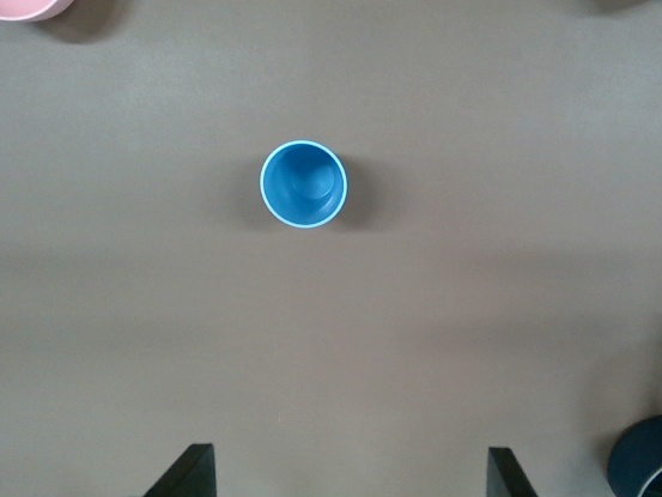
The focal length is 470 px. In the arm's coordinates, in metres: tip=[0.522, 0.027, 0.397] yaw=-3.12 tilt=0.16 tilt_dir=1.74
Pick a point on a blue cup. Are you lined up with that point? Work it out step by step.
Blue cup: pixel (304, 182)
Going straight down, the gripper lands at: (365, 248)
Offset right in the picture ≈ -0.066 m
Offset up in the picture ≈ 0.077 m
Picture right, in the arm's axes = (cos(yaw), sin(yaw)) = (cos(-3.12), sin(-3.12)) = (-1.000, -0.022)
Picture up, in the arm's axes = (-sin(yaw), cos(yaw)) = (0.022, -1.000)
Move = offset right × picture right + offset up × picture up = -0.066 × (-1.000, -0.022) + 0.077 × (0.022, -1.000) = (0.068, -0.076) m
Goal = tip + move = (0.522, 0.027) + (0.068, -0.076) = (0.590, -0.049) m
Distance to move = √(0.068² + (-0.076)²) = 0.102 m
Lined up (within 0.02 m)? 0.102 ≥ 0.02, so no
